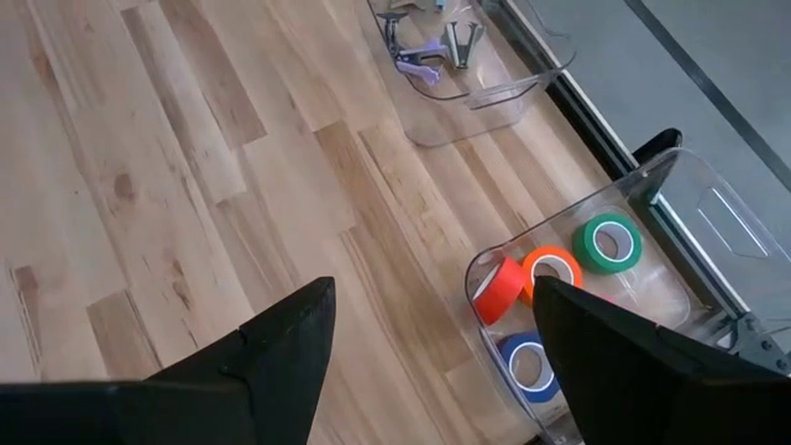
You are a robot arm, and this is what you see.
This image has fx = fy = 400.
If the end effector should aim straight at the orange tape roll located at (496, 296), what in-plane move is needed? [centimetres] Answer: right: 6.9 cm and down: 12.4 cm
How far should you strafe to line up with the green roll located at (613, 224)? [centimetres] Answer: right: 20.6 cm
How far in the gripper's pointing direction does the green roll located at (613, 224) lie beyond the fingertips? [centimetres] Answer: roughly 28.9 cm
Range to the orange tape roll located at (496, 296)? [centimetres] Answer: roughly 34.4 cm
